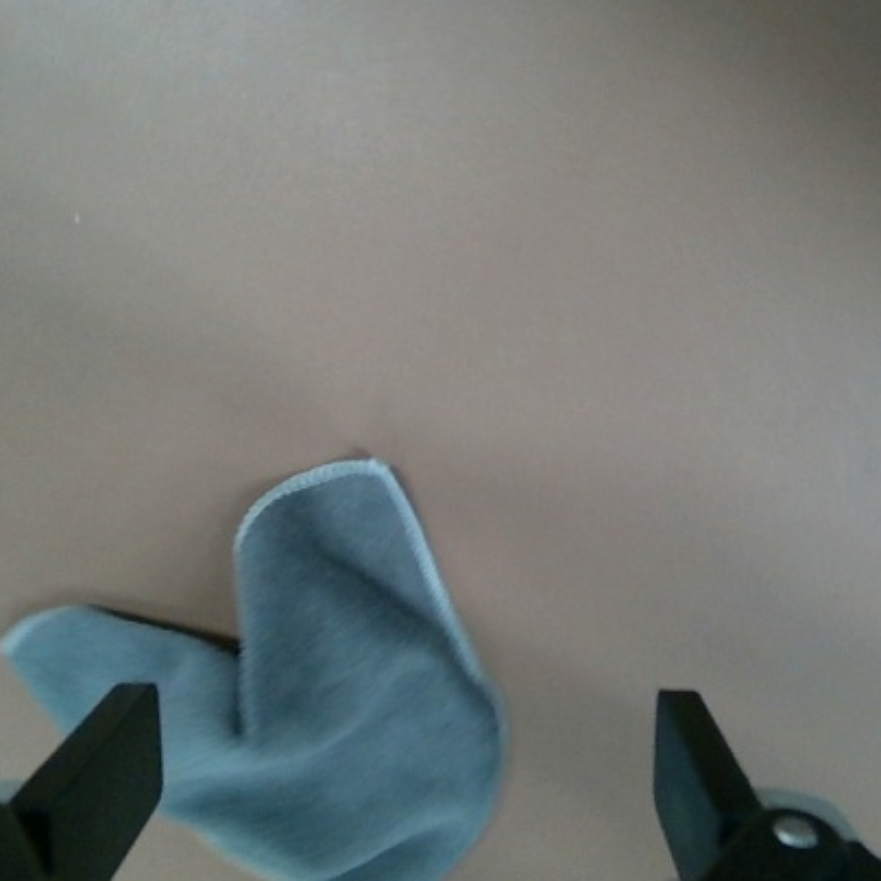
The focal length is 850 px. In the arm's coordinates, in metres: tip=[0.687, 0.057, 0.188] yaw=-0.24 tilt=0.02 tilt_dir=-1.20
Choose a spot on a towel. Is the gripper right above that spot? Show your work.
Towel: at (332, 742)
Spot straight below the gripper: (435, 482)
Offset right in the picture: about -0.045 m
Offset up in the picture: about -0.108 m
Picture right, in the arm's axes = (cos(yaw), sin(yaw)) = (cos(-0.24), sin(-0.24)) = (0.971, -0.238)
Picture up, in the arm's axes = (-sin(yaw), cos(yaw)) = (0.238, 0.971)
Move = offset right * picture right + offset up * picture up = -0.045 * (0.971, -0.238) + (-0.108) * (0.238, 0.971) = (-0.069, -0.094) m
Goal = tip + move = (0.687, 0.057) + (-0.069, -0.094) = (0.618, -0.037) m
Distance to move = sqrt((-0.069)^2 + (-0.094)^2) = 0.117 m
Lined up (within 0.02 m)? 0.117 >= 0.02, so no
